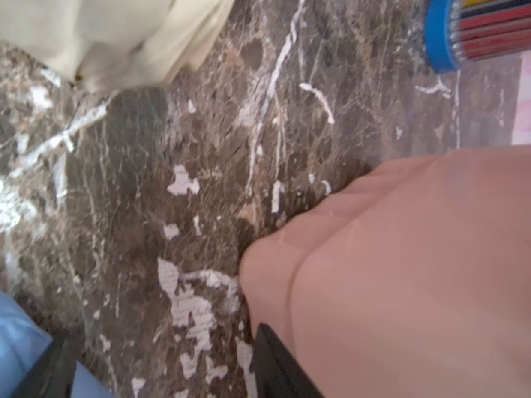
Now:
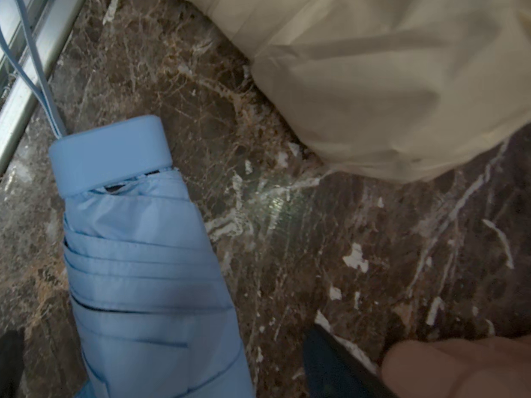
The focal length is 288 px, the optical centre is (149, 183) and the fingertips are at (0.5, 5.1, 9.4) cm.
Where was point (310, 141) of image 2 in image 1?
[45, 60]
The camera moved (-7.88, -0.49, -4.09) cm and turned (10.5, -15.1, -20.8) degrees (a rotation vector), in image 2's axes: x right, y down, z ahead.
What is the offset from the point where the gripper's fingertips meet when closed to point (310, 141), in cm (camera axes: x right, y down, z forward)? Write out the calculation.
Match in image 1: (45, 60)
Lens distortion: small
Without the rotation = (45, 60) rotated by (-10.5, 15.1, 20.8) degrees = (163, 108)
Shift in x = 163 - 310 = -147 px
Pixels from centre = 163 - 149 = 14 px
Depth = (focal length · move right - pixels from centre · move ahead) / shift = (288 · (-7.88) - 14 · (-4.09)) / (-147) = (-2269.44 - (-57.26)) / (-147) = -2212.18 / (-147) = 15.0 cm
Right of the camera = (x - centre x) · depth / focal length = (310 - 149) · 15.0 / 288 = 8.4 cm
Down from the camera = (y - centre y) · depth / focal length = (141 - 183) · 15.0 / 288 = -2.2 cm
From the fingertips = (right, down, depth) - fingertips = (8.4, -2.2, 15.0) - (0.5, 5.1, 9.4) = (7.9, -7.3, 5.6) cm
Would closing now pinch that exact spot? no
